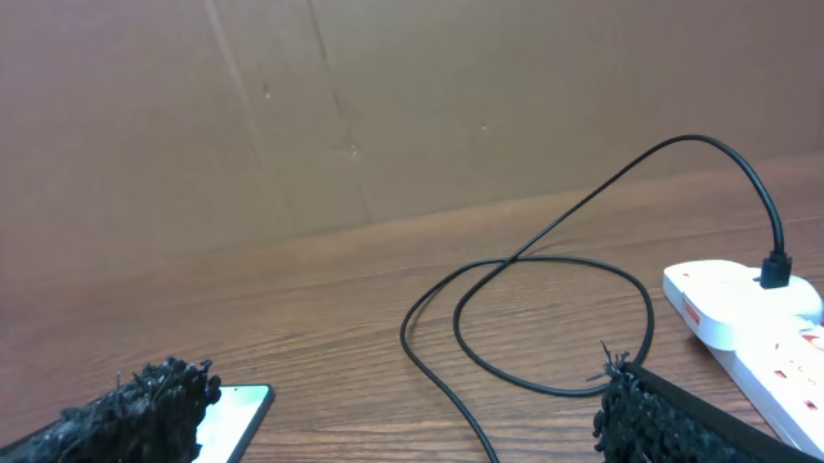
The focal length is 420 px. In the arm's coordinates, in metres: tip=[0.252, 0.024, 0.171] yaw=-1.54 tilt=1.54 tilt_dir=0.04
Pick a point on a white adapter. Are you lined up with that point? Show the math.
White adapter: at (756, 323)
Where the gripper would land, going straight down: below the picture
Gap right in the picture ~ 0.187 m
Gap up in the picture ~ 0.134 m
Picture right, in the arm's axes = (cos(yaw), sin(yaw)) = (cos(-1.54), sin(-1.54)) = (0.031, -1.000)
Picture up, in the arm's axes = (-sin(yaw), cos(yaw)) = (1.000, 0.031)
Move = gap right * picture right + gap up * picture up = 0.187 * (0.031, -1.000) + 0.134 * (1.000, 0.031) = (0.140, -0.183) m
Target = tip + move = (0.252, 0.024) + (0.140, -0.183) = (0.392, -0.159) m
Length of the move = sqrt(0.140**2 + (-0.183)**2) = 0.230 m
Lined up (within 0.02 m)? 0.230 >= 0.02, so no
